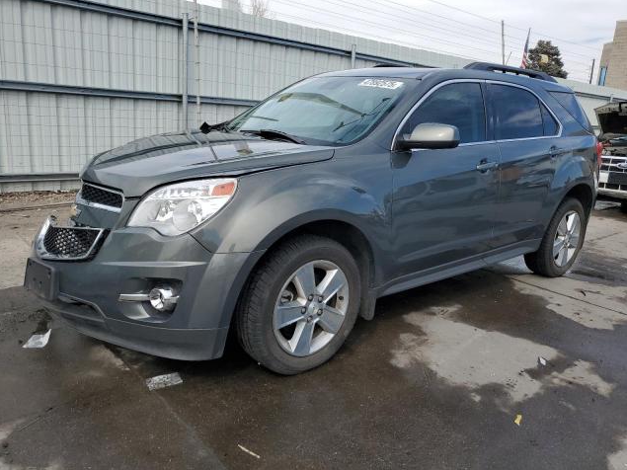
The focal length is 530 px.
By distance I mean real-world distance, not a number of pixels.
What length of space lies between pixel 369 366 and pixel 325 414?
599 millimetres

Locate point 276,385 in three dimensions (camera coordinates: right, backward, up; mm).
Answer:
(-201, -2904, -829)

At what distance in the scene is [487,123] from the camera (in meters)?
4.00

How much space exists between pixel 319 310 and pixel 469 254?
4.98 ft

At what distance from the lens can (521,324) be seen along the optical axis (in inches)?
158

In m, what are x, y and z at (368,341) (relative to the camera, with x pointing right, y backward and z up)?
(0.37, -3.54, -0.71)

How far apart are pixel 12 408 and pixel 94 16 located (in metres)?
6.48

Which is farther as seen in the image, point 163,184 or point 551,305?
point 551,305

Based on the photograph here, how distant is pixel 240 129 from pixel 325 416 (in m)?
2.13

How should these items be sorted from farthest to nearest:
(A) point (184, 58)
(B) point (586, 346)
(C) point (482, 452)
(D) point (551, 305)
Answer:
(A) point (184, 58)
(D) point (551, 305)
(B) point (586, 346)
(C) point (482, 452)

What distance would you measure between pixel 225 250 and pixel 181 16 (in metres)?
6.91

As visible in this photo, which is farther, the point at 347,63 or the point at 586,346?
the point at 347,63

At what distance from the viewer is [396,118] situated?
334cm

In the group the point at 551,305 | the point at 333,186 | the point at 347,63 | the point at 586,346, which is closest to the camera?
the point at 333,186

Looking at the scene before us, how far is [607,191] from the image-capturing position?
362 inches

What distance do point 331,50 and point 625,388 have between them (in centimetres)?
884

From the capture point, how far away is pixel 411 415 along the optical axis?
2.71 m

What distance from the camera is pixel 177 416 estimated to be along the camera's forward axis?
2587mm

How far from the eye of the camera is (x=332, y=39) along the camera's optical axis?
10.5 m

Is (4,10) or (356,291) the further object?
(4,10)

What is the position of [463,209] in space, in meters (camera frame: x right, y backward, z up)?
(1.05, -3.70, 0.18)

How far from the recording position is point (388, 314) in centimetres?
403

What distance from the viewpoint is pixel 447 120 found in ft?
12.2
